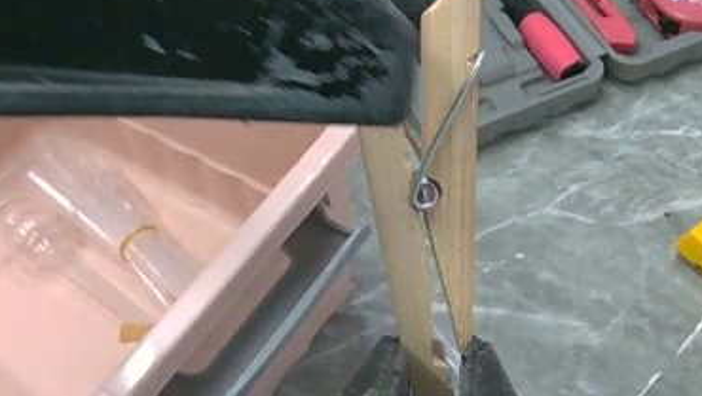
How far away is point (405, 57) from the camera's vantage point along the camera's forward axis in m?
0.103

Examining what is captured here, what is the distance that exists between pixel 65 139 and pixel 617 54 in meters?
0.353

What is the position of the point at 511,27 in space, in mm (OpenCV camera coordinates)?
(107, -112, 542)

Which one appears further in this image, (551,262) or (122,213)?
(122,213)

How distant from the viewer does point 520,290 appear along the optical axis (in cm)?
44.1

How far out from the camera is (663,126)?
0.497 metres

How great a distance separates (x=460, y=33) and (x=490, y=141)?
15.03 inches

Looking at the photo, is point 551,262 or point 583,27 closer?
point 551,262

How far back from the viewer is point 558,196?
0.476 metres

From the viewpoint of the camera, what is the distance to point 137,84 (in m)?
0.103

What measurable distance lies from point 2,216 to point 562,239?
1.077ft

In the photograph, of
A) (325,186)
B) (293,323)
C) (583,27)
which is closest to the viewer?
(293,323)

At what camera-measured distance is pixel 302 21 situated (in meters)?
0.102

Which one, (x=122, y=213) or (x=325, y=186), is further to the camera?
(x=122, y=213)

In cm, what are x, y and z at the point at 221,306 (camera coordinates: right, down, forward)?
(-4.5, 3.8, 29.7)

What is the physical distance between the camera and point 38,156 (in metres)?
0.538

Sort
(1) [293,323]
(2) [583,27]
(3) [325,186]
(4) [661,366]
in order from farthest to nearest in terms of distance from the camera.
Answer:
(2) [583,27] > (4) [661,366] > (3) [325,186] > (1) [293,323]

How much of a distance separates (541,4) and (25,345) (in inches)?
14.70

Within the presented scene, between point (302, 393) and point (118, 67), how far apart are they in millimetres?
341

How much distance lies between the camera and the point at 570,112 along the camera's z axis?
0.514 meters

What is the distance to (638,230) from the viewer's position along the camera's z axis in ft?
1.488

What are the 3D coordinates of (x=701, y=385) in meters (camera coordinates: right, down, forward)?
(0.177, 0.095, 0.392)

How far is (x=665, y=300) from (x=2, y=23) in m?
0.391
